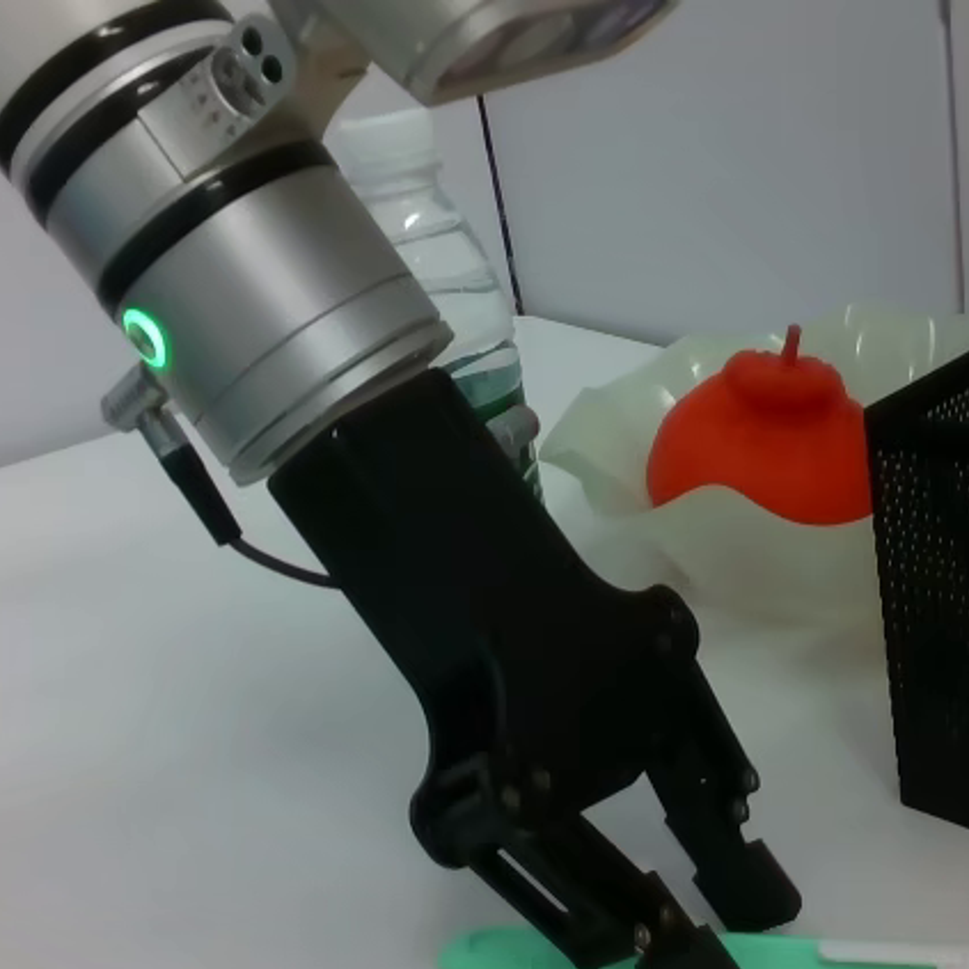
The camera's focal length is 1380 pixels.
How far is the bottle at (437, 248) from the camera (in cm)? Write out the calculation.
Real size ≈ 10.7 cm
Endpoints: (374, 118), (515, 409)
Apparent size = √((515 − 374)² + (409 − 118)²) = 323 px
Depth = focal length × real size / apparent size = 1380 × 10.7 / 323 = 45.7 cm
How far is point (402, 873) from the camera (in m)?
0.377
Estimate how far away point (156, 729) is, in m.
0.480
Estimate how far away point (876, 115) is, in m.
0.623
